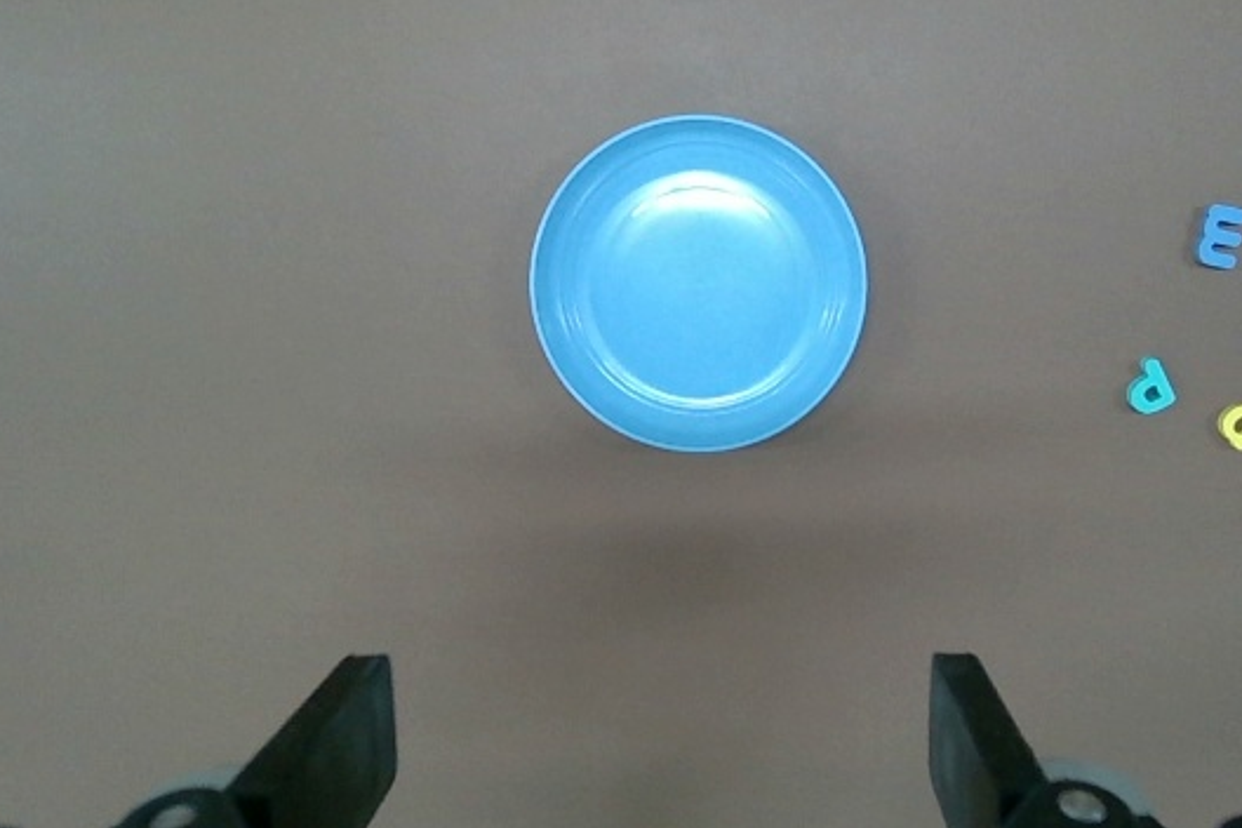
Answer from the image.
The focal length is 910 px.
<question>Depth of the blue plate from the viewer (inches)? Number only.</question>
<answer>21.6</answer>
<question>For a two-finger grasp, how wide is the blue plate (inches)? Number only.</question>
<answer>7.7</answer>
